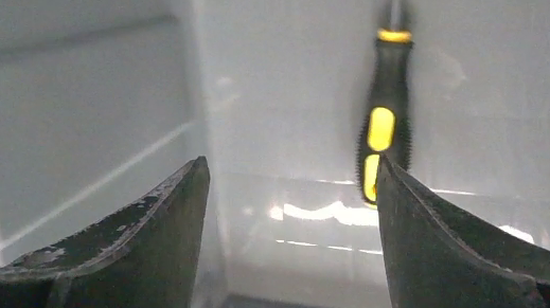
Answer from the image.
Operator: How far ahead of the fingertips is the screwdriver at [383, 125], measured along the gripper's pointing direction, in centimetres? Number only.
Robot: 7.4
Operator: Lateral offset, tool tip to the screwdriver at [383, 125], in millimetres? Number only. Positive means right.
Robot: +50
